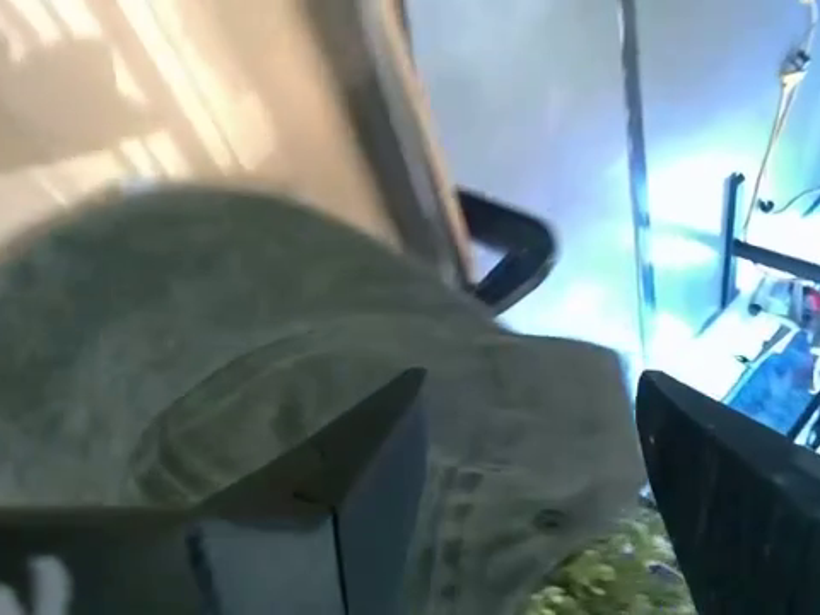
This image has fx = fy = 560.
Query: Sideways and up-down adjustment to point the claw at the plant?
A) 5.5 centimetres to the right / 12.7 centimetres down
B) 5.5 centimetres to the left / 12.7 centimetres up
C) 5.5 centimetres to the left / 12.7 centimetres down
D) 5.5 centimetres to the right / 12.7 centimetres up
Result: A)
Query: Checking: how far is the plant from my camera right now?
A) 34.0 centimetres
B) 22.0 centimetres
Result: B)
